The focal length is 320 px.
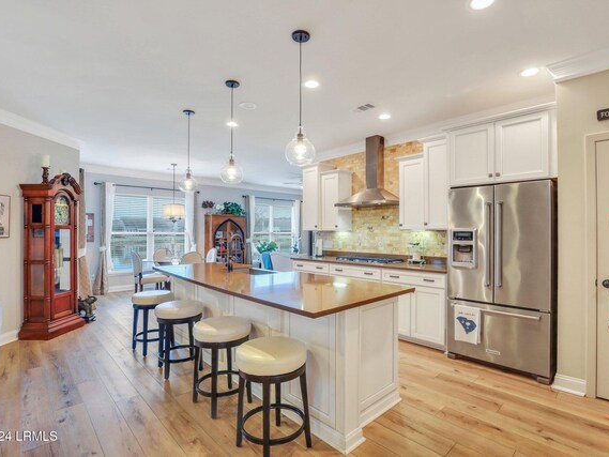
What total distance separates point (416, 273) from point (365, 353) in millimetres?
1810

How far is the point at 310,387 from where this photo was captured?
2.18 metres

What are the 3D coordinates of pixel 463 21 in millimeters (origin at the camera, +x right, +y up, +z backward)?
(1098, 1418, -2140)

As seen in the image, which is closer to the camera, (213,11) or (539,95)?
(213,11)

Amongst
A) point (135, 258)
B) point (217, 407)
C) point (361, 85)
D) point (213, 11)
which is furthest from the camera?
point (135, 258)

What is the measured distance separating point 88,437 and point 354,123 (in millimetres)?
4072

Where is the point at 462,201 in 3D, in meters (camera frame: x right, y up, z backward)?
(1.68, 0.28, -3.30)

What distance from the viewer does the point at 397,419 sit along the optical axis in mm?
2279

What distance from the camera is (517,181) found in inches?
117

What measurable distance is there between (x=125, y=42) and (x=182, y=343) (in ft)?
10.0

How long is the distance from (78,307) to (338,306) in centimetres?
475

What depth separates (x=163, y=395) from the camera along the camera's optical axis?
2665mm

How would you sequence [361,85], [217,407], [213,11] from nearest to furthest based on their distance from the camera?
1. [213,11]
2. [217,407]
3. [361,85]

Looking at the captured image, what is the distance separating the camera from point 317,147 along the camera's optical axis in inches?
218

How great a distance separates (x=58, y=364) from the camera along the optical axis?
3308 millimetres

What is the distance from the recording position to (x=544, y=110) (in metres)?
2.84

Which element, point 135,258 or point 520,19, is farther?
point 135,258

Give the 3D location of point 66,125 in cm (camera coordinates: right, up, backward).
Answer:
(-323, 140, -443)

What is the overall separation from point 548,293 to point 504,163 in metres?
1.29

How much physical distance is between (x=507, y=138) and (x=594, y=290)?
60.7 inches

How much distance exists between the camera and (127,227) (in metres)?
7.41

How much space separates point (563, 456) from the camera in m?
1.88

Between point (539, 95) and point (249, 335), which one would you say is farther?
point (539, 95)
